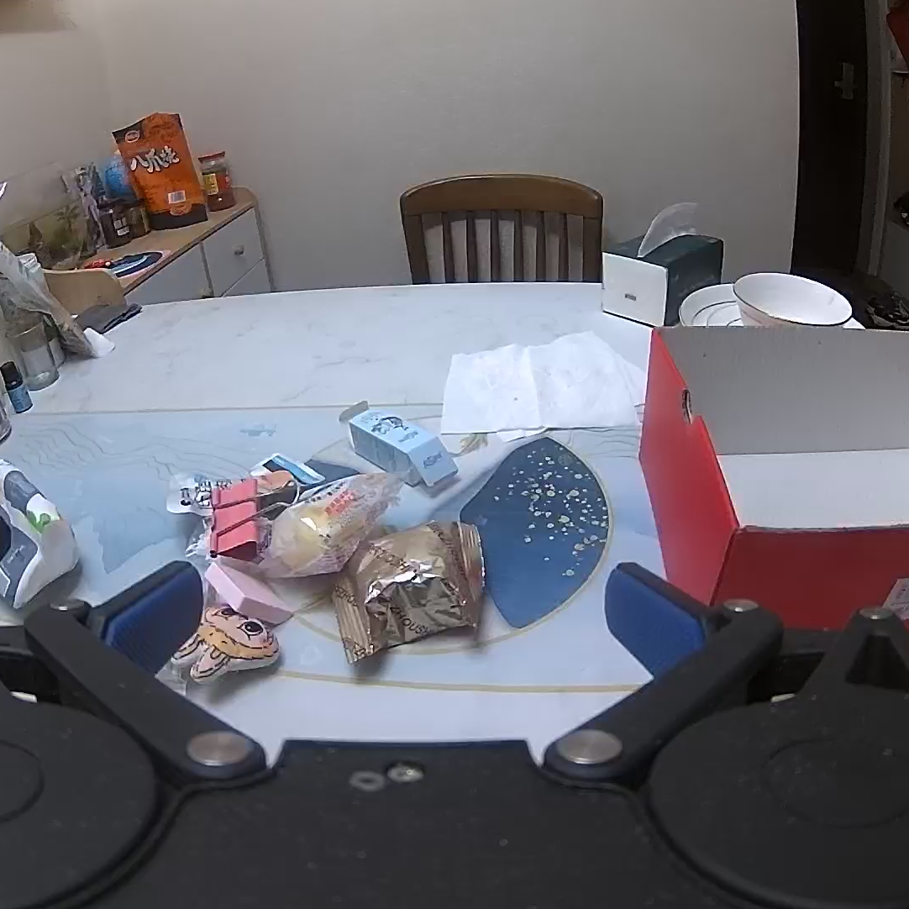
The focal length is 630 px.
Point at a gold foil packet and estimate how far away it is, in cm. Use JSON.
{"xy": [408, 585], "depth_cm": 32.6}
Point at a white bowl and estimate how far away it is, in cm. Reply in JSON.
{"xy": [805, 293], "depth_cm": 49.8}
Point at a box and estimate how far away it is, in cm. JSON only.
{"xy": [646, 289], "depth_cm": 62.9}
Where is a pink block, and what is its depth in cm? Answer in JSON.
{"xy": [244, 592], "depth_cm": 34.4}
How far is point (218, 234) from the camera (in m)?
1.252
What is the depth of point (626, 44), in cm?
110.3
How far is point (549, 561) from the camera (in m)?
0.383
